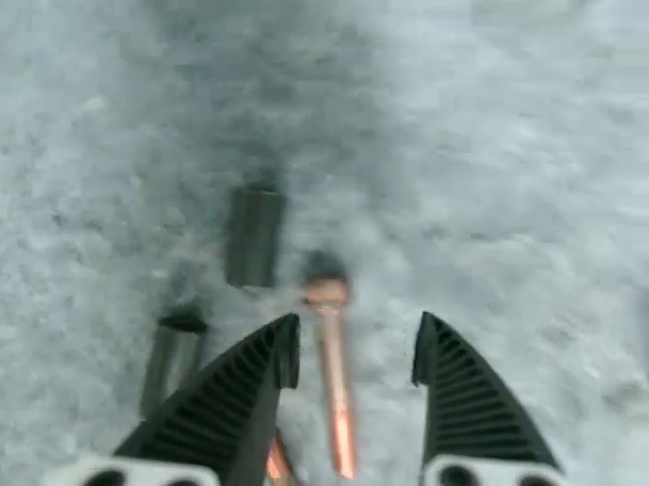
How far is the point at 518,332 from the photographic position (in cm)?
17.1

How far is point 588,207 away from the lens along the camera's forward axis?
16.8 centimetres

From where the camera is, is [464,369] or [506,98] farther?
[506,98]

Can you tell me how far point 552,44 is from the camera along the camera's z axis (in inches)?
6.50

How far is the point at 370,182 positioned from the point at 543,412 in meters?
0.108

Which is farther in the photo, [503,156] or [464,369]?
[503,156]

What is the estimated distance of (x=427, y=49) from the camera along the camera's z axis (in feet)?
0.543

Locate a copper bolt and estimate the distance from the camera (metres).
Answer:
(334, 385), 0.167 metres

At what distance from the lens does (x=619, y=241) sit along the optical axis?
0.552 feet

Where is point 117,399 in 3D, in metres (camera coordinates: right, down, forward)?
(-0.083, 0.059, 0.174)

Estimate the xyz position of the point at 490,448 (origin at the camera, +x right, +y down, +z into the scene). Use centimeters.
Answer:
(2.7, 3.6, 8.1)

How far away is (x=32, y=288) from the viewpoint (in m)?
0.172

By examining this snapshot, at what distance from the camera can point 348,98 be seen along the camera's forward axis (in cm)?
16.6

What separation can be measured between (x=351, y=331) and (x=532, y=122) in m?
0.101

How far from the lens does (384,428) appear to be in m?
0.174

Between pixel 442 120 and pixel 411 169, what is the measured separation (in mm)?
21

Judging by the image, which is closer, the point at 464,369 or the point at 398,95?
the point at 464,369

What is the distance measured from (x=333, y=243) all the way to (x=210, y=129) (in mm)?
61
